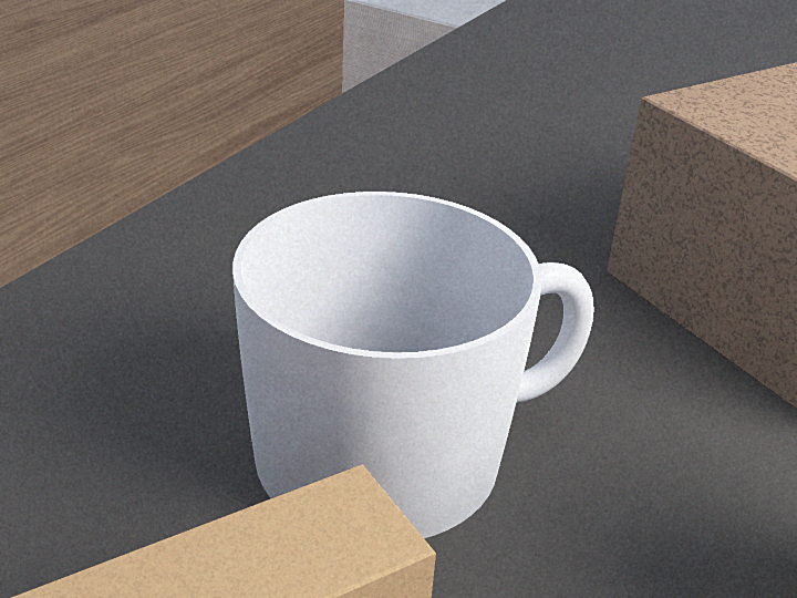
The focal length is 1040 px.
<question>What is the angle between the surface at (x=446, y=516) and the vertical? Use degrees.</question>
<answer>Around 5 deg</answer>
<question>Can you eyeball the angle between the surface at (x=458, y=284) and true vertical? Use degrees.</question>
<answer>Around 3 deg</answer>
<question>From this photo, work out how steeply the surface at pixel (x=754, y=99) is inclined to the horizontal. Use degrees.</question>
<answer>Around 0 deg</answer>
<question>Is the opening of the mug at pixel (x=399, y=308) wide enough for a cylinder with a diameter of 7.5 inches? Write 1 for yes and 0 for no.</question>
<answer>0</answer>
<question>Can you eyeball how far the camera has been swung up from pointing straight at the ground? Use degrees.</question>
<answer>Around 56 deg</answer>
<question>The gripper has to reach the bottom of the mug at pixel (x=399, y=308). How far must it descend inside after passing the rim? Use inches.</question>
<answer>Around 2.7 inches</answer>
